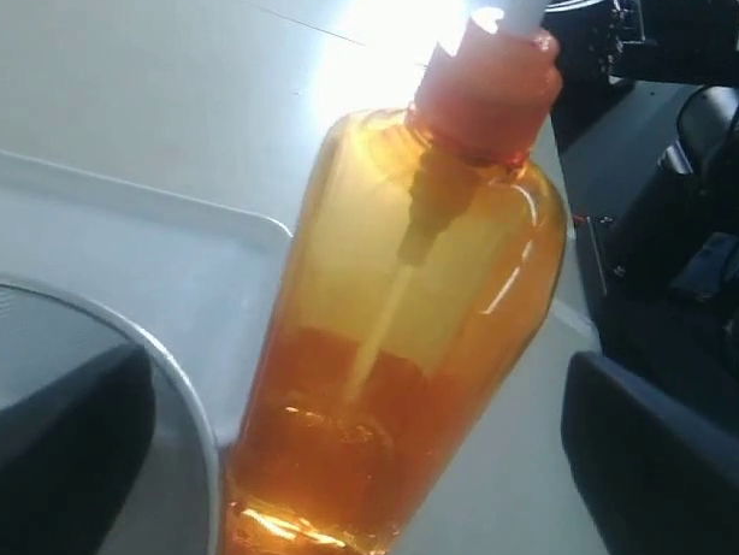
1. Estimate the true distance between pixel (x=125, y=154) and pixel (x=714, y=117). Use inches.
About 16.7 in
2. Estimate the true distance between pixel (x=353, y=40) and pixel (x=224, y=271). Use inches.
About 17.8 in
3. Estimate the true distance between pixel (x=128, y=329) and pixel (x=305, y=141). Use inches.
About 11.8 in
